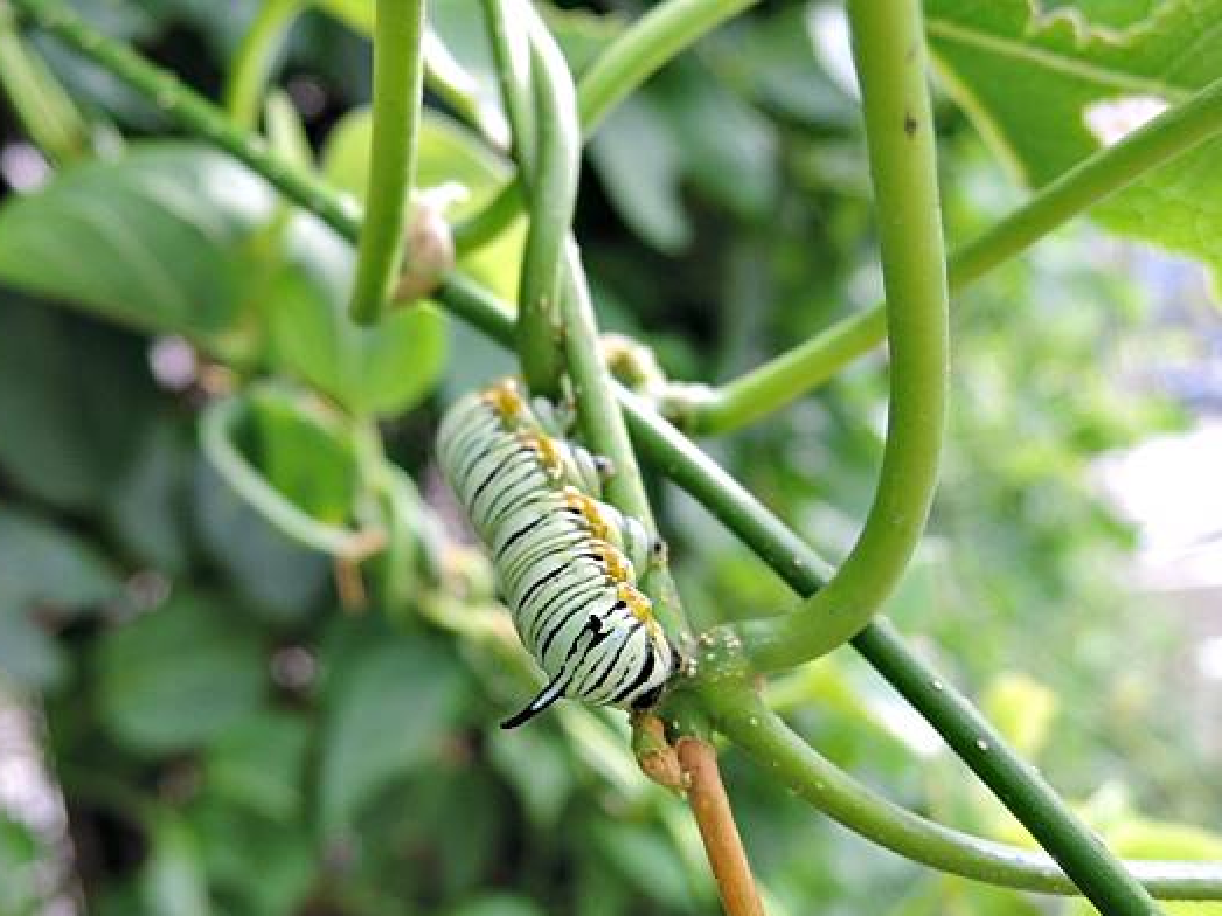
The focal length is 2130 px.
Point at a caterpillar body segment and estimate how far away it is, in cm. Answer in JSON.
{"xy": [557, 552], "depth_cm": 17.3}
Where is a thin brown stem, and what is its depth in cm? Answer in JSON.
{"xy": [737, 882], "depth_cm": 16.5}
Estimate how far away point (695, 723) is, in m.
0.173
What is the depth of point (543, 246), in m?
0.194
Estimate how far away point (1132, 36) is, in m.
0.226
